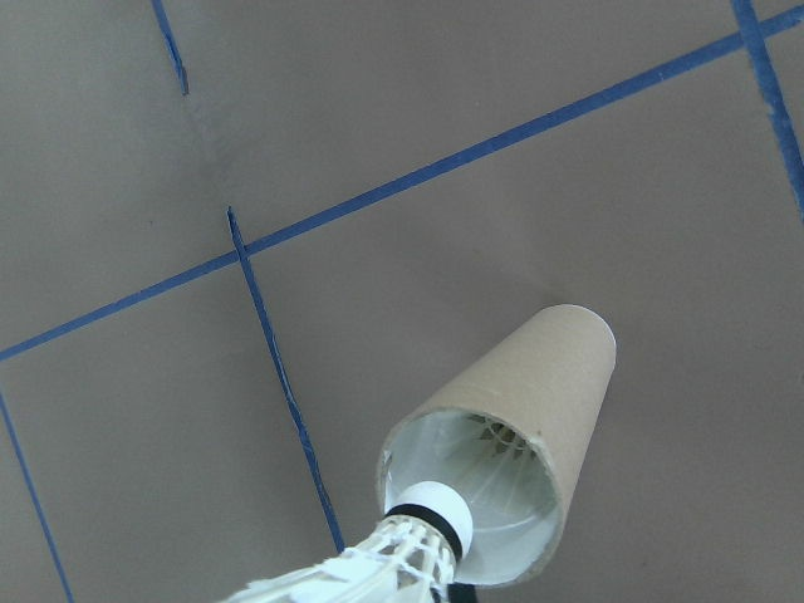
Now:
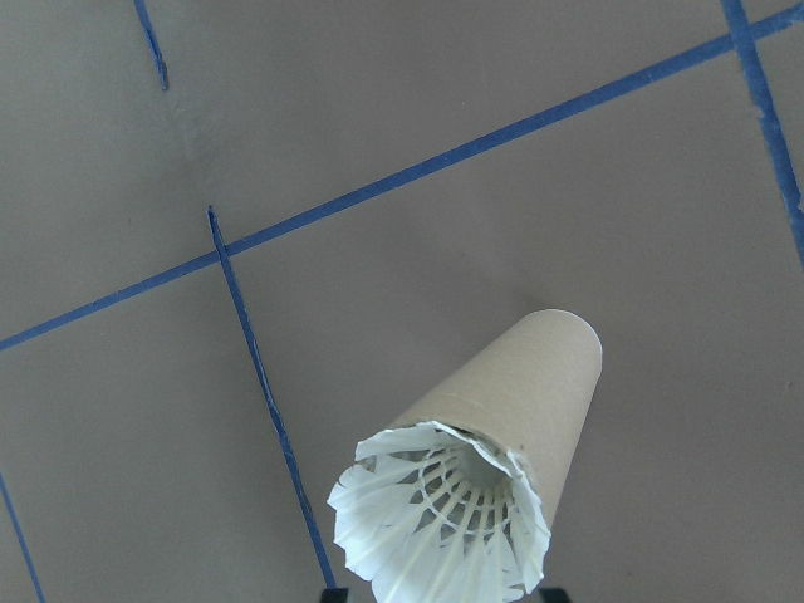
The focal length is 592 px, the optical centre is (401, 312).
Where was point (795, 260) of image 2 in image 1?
out of view
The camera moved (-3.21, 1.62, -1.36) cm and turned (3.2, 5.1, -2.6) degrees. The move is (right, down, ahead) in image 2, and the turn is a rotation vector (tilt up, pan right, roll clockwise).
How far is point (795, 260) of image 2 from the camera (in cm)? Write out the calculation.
Same point in image 1: out of view, so can't triangulate
Depth ≈ 33.5 cm
